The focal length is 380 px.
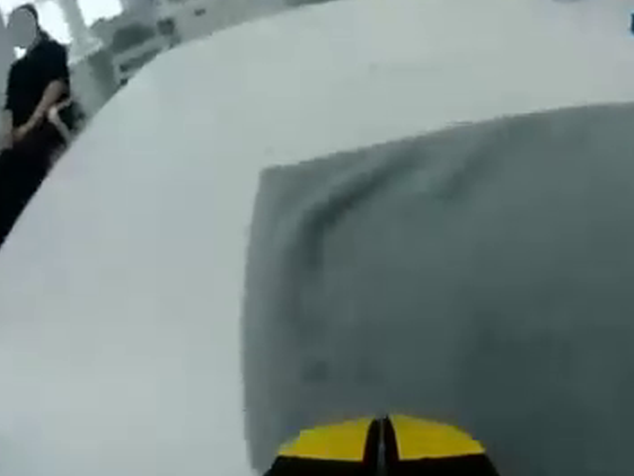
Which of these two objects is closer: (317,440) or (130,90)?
(317,440)

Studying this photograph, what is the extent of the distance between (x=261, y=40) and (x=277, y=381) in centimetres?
65.5

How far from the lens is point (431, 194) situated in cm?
22.0

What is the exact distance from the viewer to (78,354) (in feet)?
0.665

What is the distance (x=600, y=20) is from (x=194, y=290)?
76.1cm

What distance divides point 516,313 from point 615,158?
16.0cm

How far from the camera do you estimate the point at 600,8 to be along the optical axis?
545 mm

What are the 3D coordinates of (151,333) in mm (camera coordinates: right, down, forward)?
(-96, 52, 199)

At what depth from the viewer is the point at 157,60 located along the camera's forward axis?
0.841m

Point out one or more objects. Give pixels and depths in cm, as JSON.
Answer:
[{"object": "grey towel", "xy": [573, 322], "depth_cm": 13.8}, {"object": "white table", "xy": [124, 322], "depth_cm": 21.1}]

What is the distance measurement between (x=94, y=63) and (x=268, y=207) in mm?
2822

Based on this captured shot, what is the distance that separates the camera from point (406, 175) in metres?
0.241

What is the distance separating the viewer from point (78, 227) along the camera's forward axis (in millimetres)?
318

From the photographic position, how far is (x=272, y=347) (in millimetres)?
173

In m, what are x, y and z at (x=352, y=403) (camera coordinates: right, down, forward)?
(0.013, 0.067, 0.144)

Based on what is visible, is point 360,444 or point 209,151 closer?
point 360,444

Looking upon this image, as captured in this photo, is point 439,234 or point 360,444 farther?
point 439,234

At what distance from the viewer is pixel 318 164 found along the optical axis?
0.898 ft
